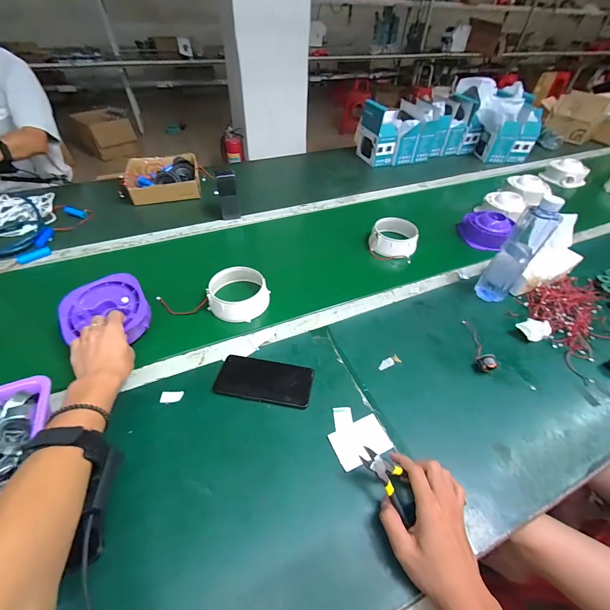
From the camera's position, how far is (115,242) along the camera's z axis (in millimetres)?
770

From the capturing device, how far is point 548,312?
62.7cm

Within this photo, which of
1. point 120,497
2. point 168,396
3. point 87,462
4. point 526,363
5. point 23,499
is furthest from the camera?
point 526,363

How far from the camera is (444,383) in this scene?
0.504 m

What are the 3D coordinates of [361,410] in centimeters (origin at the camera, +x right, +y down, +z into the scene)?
(9.2, 17.2, 47.5)

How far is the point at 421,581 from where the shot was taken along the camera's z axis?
0.999ft

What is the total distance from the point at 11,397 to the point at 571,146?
7.210 feet

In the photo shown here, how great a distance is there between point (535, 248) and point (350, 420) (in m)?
0.495

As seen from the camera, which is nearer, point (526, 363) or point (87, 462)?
point (87, 462)

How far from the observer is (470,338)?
580 millimetres

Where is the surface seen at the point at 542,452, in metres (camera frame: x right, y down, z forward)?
(0.351, 0.217, 0.429)

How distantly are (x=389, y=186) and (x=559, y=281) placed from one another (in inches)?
29.07

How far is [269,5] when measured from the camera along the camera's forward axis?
169.3 centimetres

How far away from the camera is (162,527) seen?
35.8 cm

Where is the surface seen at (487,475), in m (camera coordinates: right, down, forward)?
(0.257, 0.240, 0.410)

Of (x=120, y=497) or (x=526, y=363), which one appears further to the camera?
(x=526, y=363)

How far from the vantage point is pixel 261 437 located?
0.435 metres

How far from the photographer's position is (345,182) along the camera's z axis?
42.07 inches

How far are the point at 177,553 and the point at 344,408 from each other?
28.2 centimetres

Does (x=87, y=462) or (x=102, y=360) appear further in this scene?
(x=102, y=360)

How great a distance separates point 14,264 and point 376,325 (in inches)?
33.19

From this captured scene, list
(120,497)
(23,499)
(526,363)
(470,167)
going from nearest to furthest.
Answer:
(23,499), (120,497), (526,363), (470,167)

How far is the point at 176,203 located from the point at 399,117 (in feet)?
2.985
